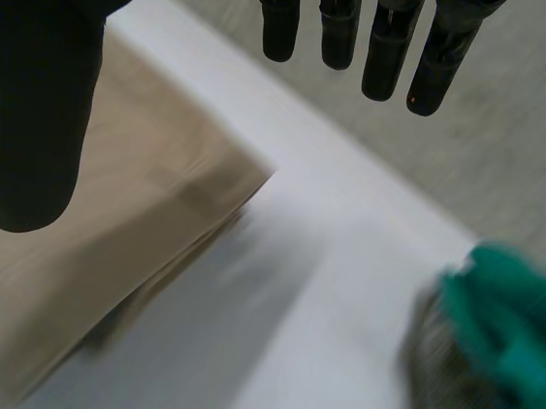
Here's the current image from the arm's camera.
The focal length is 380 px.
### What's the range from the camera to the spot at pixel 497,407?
I'd say 207 mm.

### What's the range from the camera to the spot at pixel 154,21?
I'd say 511 mm.

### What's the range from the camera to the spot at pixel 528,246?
I'd say 580 mm.

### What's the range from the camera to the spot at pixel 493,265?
I'd say 282 mm.

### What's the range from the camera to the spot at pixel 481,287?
I'd say 269 mm.

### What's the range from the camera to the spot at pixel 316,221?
I'd say 362 mm.

